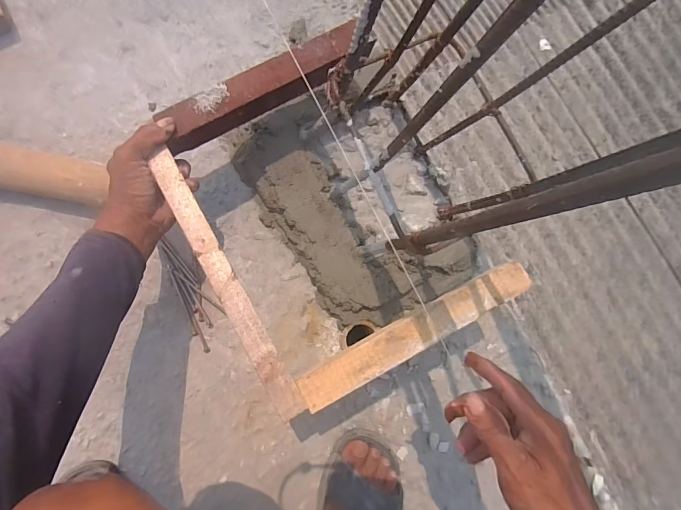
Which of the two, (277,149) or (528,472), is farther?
(277,149)

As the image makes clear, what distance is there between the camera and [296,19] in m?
0.59

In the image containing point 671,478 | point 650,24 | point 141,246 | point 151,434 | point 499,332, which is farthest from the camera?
point 650,24

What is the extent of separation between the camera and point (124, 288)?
14.28 inches

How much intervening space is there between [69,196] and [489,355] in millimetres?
632

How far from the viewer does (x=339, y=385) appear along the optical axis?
0.40 meters

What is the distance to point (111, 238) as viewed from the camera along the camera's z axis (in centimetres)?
36.1

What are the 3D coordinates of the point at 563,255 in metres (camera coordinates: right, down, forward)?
(0.854, 0.003, 1.650)

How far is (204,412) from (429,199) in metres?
0.45

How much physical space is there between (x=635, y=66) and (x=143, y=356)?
7.606 feet

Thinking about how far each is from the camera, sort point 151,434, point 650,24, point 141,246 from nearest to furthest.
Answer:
1. point 141,246
2. point 151,434
3. point 650,24

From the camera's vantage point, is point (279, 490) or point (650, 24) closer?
point (279, 490)

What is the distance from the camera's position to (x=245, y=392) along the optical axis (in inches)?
21.37

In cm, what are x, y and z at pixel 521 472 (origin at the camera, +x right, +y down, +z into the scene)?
(13.1, 16.0, 30.8)

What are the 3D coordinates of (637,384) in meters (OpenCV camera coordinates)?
(1.096, 0.483, 1.614)

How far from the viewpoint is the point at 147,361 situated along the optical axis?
52.2cm

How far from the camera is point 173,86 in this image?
0.55 meters

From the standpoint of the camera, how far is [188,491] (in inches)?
20.29

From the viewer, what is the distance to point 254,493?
54.1 centimetres

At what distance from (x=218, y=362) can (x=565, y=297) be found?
1487mm

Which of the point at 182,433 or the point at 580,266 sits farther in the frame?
the point at 580,266

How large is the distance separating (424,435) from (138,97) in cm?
63.0

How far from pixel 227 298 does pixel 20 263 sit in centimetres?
33.9
